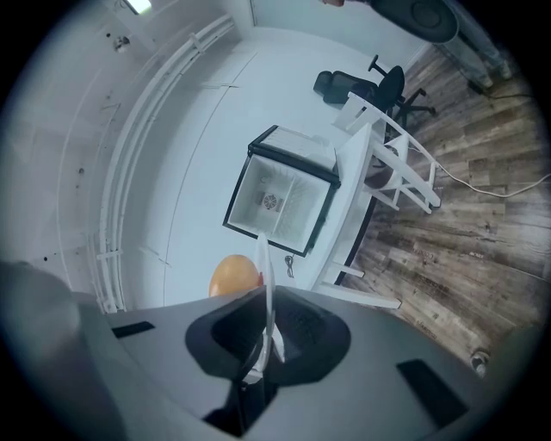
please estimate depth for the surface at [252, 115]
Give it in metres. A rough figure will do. Its depth is about 1.2 m.
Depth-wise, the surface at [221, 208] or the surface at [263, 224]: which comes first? The surface at [263, 224] is closest.
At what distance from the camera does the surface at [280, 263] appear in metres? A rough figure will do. 1.0 m or so.
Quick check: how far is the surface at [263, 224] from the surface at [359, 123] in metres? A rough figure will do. I'd say 1.0 m.
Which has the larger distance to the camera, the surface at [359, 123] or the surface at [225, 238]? It would be the surface at [225, 238].
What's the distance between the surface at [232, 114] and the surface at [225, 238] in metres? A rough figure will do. Somewhere around 1.4 m.
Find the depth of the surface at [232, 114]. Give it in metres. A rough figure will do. The depth is 1.2 m.
